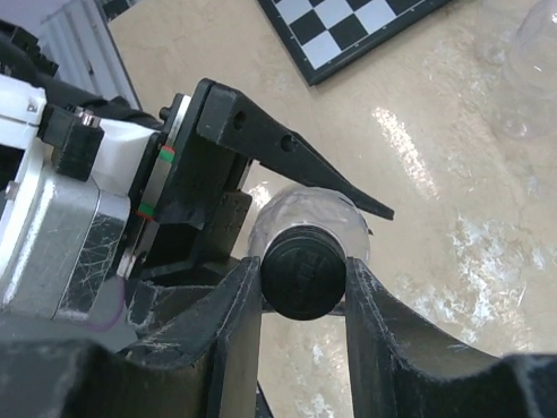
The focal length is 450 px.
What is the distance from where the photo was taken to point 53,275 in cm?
12.6

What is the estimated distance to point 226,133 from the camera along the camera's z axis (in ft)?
0.565

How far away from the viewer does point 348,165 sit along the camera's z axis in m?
0.488

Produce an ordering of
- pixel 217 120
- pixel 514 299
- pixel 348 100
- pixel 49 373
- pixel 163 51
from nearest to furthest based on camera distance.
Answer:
pixel 49 373
pixel 217 120
pixel 514 299
pixel 348 100
pixel 163 51

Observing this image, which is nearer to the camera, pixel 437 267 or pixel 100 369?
pixel 100 369

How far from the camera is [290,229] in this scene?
6.25 inches

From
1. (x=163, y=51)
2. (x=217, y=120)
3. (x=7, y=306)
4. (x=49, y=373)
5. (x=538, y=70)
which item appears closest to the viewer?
(x=49, y=373)

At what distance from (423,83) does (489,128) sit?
8.7 centimetres

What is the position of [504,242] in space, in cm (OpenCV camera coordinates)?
(22.1, 3.3, 42.0)

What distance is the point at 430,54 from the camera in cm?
48.4

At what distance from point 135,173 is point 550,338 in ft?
1.303

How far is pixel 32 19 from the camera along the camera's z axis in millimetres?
676

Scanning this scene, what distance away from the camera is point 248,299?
110mm

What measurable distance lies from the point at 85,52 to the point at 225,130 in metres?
0.570

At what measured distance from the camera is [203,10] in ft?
1.961

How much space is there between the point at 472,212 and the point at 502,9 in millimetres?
188

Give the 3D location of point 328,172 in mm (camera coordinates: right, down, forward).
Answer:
(25, -17, 215)

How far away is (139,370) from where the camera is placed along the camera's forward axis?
34 millimetres

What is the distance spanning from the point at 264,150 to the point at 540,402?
6.63 inches

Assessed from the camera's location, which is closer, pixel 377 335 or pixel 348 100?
pixel 377 335

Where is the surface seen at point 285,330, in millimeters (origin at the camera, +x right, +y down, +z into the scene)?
(2, 23, 86)

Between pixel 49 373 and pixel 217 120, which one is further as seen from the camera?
pixel 217 120

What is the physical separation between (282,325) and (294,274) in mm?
56
